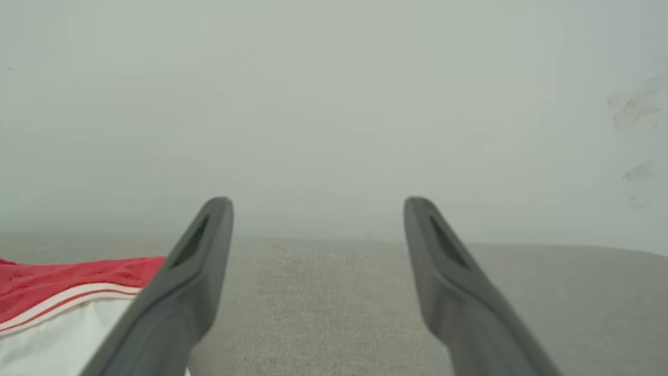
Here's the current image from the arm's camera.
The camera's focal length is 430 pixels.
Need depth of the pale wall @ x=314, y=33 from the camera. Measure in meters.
~0.532 meters.
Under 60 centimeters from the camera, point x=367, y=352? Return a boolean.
True
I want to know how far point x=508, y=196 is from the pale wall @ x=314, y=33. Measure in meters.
~0.339 meters.
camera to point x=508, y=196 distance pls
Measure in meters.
~0.597 meters.
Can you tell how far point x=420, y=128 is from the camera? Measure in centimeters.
~56.9 centimeters.
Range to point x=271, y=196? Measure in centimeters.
~61.8 centimeters.
